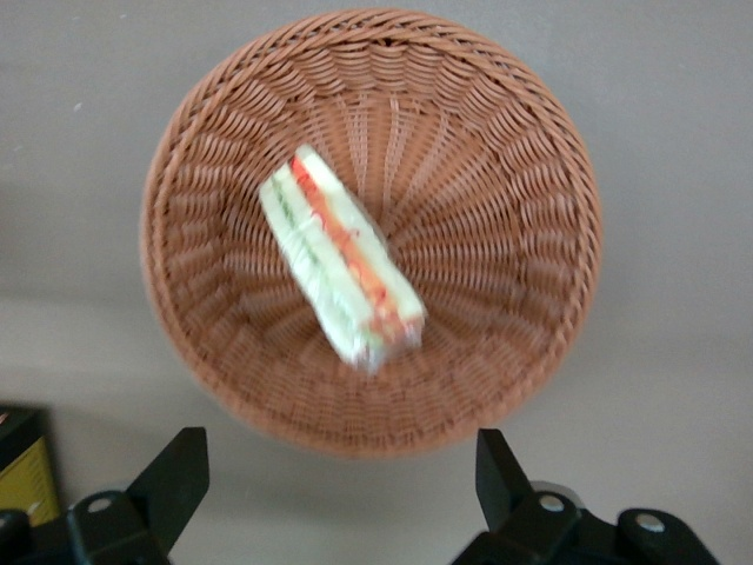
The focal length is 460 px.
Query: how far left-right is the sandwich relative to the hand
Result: 0.8 cm left to line up with the sandwich.
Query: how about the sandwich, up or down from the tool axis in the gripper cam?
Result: Up, as the camera sees it.
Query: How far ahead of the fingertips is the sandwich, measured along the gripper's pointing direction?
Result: Still 9.1 cm.
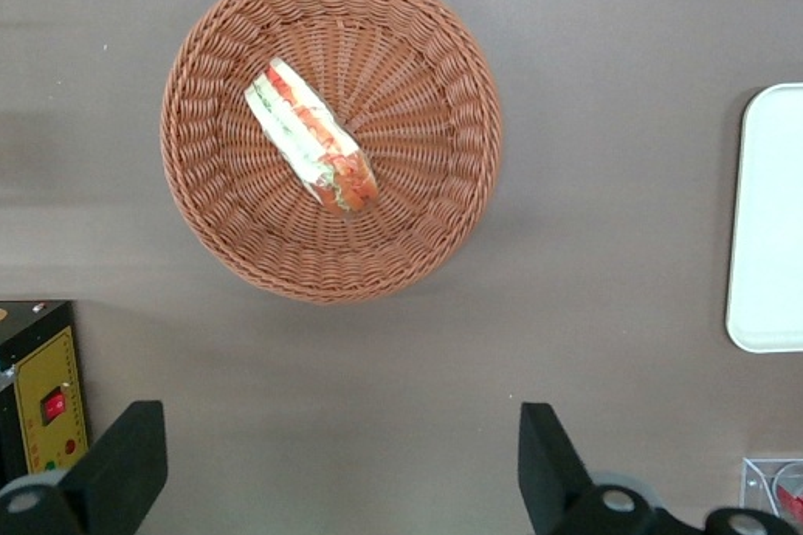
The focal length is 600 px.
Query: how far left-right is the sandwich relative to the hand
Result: 4.8 cm left to line up with the sandwich.
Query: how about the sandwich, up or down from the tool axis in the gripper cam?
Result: Up, as the camera sees it.
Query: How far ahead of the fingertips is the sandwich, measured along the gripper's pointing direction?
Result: Still 31.8 cm.
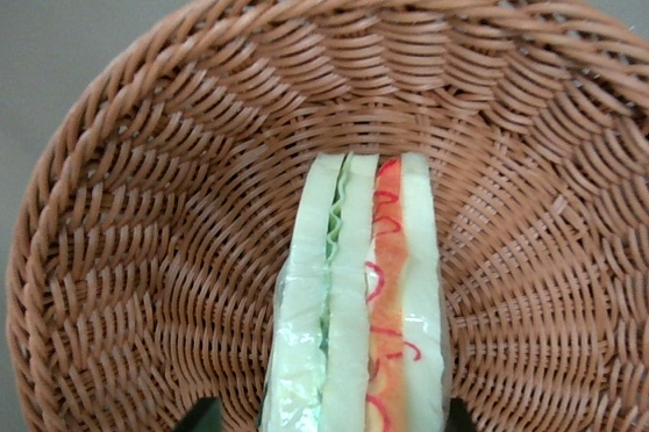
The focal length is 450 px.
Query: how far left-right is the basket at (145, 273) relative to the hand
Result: 9.2 cm left to line up with the basket at (145, 273).
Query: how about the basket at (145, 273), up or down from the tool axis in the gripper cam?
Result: Up, as the camera sees it.
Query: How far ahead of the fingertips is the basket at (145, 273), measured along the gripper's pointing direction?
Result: Still 5.6 cm.
